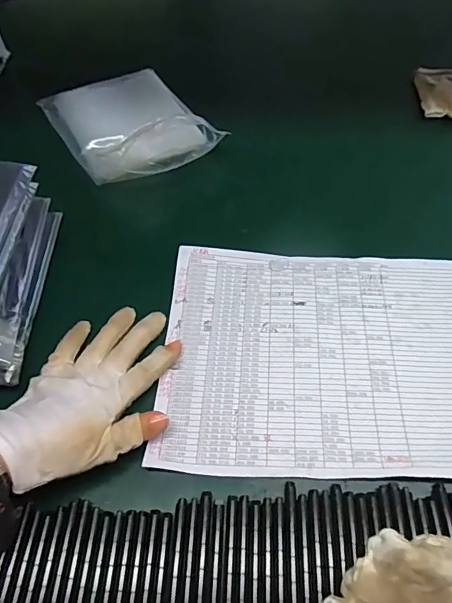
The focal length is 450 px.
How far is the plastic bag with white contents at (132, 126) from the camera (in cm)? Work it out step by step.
Opposite edges: (37, 102), (227, 134)
True size ≈ 22.4 cm
Size in pixels = √((227 - 37)² + (134 - 102)²) = 193 px
Distance = focal length · true size / size in pixels = 450 · 22.4 / 193 = 52.2 cm
